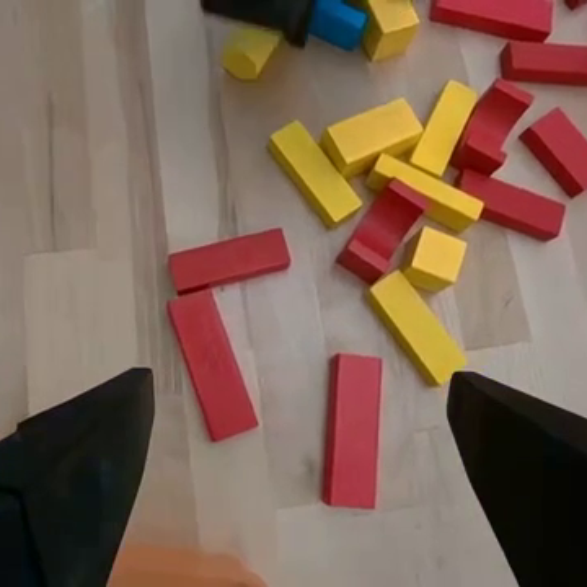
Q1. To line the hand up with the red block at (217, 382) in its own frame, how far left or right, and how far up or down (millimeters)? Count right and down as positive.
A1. -35, 105

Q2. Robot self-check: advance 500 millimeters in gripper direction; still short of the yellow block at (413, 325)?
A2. no

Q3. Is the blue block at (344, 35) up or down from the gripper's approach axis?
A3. up

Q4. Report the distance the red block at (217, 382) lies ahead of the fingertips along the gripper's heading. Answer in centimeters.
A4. 19

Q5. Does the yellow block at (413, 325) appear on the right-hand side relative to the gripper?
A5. yes

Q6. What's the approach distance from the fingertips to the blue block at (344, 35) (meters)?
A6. 0.33

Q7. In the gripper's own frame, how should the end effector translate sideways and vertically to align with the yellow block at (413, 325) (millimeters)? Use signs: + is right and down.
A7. 88, 79

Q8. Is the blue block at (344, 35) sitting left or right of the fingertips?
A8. right

